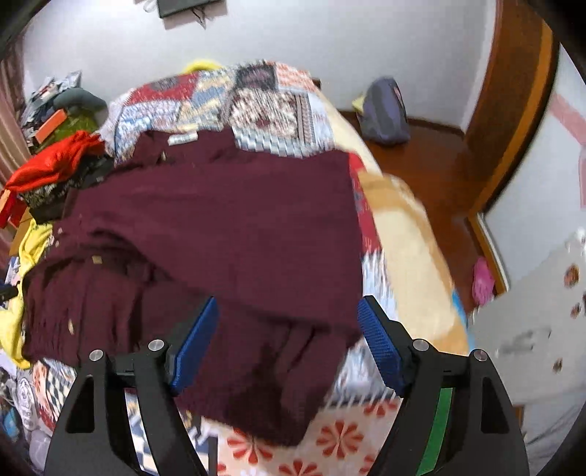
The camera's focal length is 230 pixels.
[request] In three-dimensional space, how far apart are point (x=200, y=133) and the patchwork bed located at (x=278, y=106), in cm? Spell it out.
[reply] Twenty-five centimetres.
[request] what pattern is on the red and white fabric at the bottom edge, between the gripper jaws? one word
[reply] Floral
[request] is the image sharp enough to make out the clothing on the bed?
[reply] Yes, the clothing is reasonably clear and the room is evenly lit.
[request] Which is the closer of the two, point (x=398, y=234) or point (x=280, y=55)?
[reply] Point (x=398, y=234).
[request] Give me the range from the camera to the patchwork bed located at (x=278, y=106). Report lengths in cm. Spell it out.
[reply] Fifty-one centimetres.
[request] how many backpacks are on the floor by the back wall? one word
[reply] One
